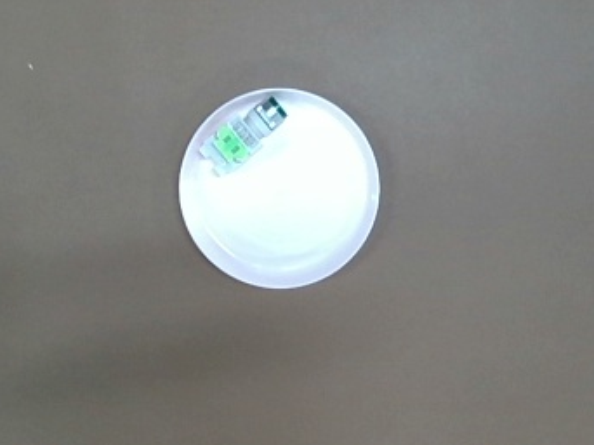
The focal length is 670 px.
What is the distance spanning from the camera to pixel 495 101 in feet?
2.066

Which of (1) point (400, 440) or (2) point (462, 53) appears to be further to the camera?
(1) point (400, 440)

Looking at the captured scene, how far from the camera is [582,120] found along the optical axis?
0.631 meters

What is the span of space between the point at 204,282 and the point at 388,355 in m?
0.193

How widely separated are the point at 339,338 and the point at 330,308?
0.031 metres

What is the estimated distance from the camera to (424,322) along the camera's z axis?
65.3 centimetres

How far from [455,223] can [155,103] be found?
306mm

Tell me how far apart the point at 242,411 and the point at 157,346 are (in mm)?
105

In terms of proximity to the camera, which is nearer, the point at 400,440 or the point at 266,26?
the point at 266,26

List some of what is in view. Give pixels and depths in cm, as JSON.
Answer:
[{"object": "pink plate", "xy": [292, 212], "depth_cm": 63.9}]

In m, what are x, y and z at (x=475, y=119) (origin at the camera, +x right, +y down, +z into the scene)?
(0.169, -0.098, 0.632)

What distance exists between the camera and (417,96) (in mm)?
629

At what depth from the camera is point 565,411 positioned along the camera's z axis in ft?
2.179

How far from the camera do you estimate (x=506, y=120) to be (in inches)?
24.87

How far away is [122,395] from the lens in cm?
66.2

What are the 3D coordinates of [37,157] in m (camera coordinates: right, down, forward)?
(-0.242, -0.061, 0.636)

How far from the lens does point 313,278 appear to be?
0.634 m
